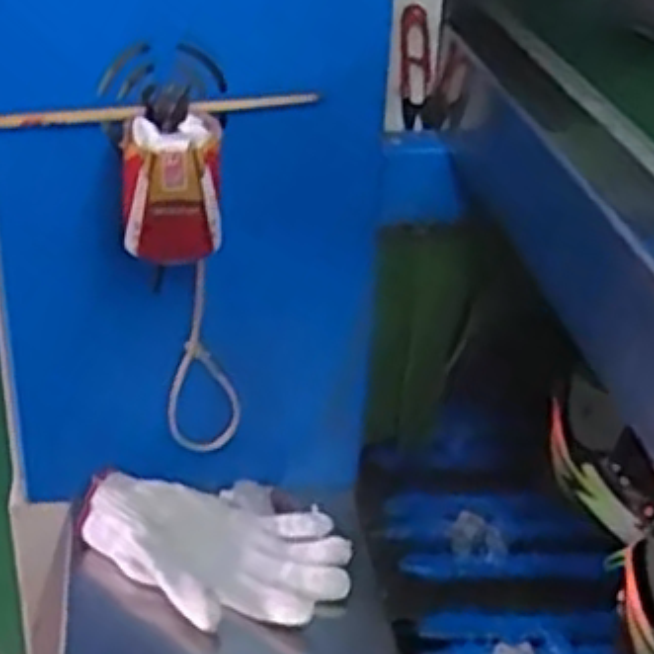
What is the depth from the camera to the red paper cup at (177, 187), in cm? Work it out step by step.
Edges: (169, 88), (168, 266)
Real size parallel to the image plane ≈ 12.1 cm
Size in the image = √((169 - 168)² + (266 - 88)²) = 178 px
Focal length ≈ 1120 px
Distance = focal length × real size / size in the image = 1120 × 12.1 / 178 = 76.1 cm
